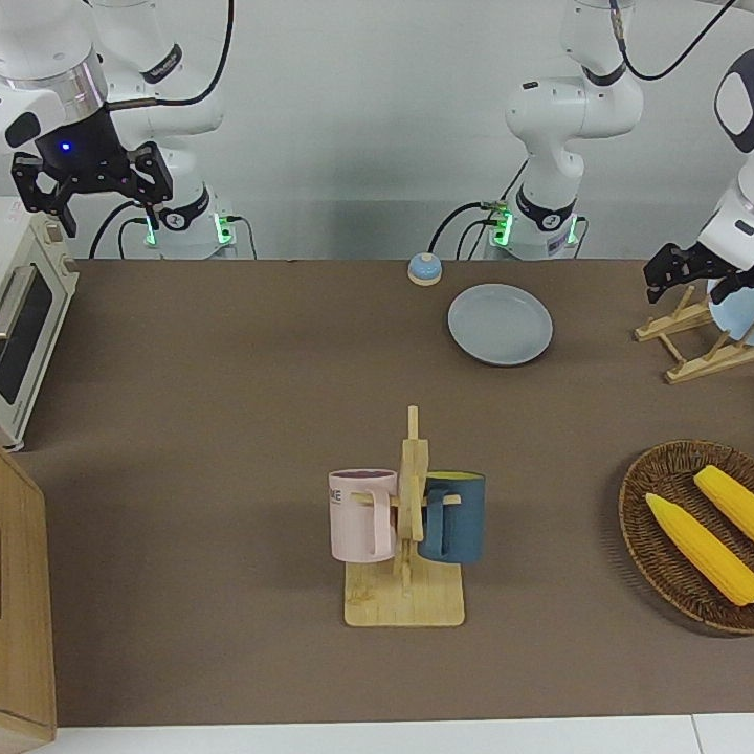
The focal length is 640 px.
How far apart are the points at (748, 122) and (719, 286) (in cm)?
27.2
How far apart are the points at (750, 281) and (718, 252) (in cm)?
18.0
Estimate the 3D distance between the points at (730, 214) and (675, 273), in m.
0.140
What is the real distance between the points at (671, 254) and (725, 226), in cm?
10.1
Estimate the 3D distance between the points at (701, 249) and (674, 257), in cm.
3.0
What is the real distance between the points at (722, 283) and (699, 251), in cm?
11.5
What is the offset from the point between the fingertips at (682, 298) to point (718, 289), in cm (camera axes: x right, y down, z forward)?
4.3, -1.1, -1.4
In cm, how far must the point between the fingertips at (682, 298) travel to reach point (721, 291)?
4.8
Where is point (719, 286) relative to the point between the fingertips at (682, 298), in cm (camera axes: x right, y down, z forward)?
4.5, -1.5, -1.4
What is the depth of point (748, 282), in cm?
84.7
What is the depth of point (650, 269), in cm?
83.6
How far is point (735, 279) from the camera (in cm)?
82.1
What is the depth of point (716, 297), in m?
0.884
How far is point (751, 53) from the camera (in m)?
0.663
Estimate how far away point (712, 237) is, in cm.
69.7
